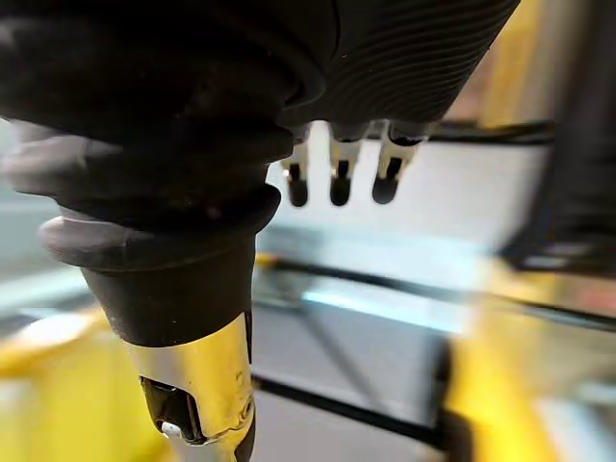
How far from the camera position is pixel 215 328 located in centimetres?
7.5

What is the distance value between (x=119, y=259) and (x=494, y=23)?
4.22 inches

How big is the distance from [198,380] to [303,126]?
97mm

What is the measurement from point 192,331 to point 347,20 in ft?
0.264

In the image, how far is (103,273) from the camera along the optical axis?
0.061m

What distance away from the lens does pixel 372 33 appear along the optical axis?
0.070m

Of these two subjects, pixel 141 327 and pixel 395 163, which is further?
pixel 395 163

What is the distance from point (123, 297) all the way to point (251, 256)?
3.0 cm

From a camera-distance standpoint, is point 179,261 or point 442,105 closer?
point 179,261

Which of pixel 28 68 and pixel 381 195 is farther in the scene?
pixel 381 195

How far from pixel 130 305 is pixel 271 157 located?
0.152 ft

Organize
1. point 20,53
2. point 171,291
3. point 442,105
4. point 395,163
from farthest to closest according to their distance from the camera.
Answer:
point 395,163
point 442,105
point 171,291
point 20,53

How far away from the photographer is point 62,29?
0.038 meters

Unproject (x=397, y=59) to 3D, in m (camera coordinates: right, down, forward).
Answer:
(0.026, -0.049, 0.079)

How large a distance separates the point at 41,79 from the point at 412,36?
78 mm

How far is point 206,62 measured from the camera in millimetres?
45

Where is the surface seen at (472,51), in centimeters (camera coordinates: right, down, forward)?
(4.8, -5.3, 8.1)

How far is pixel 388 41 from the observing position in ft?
0.240

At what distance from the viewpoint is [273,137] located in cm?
6.4

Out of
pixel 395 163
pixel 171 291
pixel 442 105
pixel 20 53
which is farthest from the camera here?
pixel 395 163

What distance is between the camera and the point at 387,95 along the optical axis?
9.2cm

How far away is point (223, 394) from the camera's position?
0.275 feet

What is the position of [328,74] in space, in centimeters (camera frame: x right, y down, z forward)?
(0.7, -4.5, 7.9)
